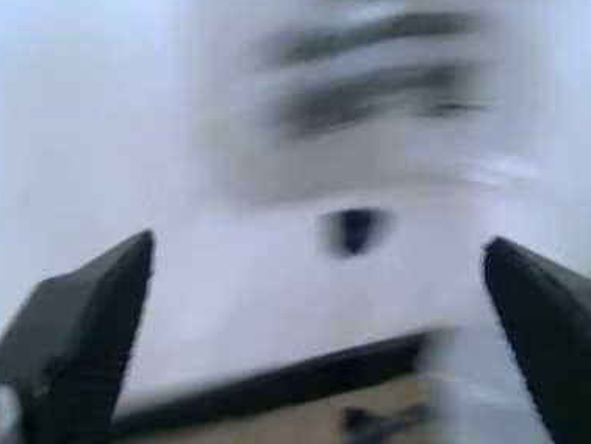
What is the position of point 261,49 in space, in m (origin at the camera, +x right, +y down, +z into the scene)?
(-0.028, -0.108, 0.433)

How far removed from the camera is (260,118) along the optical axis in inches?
18.06

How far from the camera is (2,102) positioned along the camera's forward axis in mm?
416

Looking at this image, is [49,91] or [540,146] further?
[540,146]

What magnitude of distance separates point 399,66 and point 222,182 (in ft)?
0.591

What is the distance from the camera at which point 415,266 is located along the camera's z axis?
58.4cm

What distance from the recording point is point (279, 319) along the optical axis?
1.879ft

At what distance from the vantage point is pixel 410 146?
1.652 feet

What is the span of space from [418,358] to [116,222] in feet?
1.269

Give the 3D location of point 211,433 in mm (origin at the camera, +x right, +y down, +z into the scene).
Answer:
(-98, 186, 584)

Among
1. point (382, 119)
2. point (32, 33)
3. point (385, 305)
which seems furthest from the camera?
point (385, 305)

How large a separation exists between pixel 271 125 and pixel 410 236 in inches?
7.67

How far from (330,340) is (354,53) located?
0.265 meters

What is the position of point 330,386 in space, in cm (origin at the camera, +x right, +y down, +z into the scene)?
(4.4, 15.4, 62.9)

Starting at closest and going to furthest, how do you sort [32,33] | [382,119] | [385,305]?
[32,33] < [382,119] < [385,305]

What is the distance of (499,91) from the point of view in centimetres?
49.6

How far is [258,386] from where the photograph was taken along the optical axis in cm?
60.7

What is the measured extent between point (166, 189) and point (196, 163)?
0.035 metres

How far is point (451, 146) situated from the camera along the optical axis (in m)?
0.514

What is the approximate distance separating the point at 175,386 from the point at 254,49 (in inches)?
12.21

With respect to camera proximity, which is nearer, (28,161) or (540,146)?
(28,161)

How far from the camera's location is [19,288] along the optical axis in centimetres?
48.7

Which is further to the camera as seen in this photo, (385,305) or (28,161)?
(385,305)
